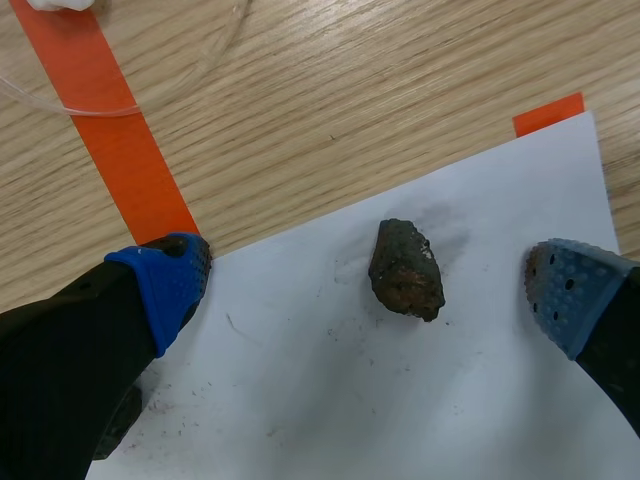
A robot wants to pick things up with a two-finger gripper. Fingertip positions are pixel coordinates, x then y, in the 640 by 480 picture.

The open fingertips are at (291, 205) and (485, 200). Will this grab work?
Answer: No

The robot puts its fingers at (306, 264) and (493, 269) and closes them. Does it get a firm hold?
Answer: Yes

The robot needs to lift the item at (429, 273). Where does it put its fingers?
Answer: [[331, 257], [469, 270]]

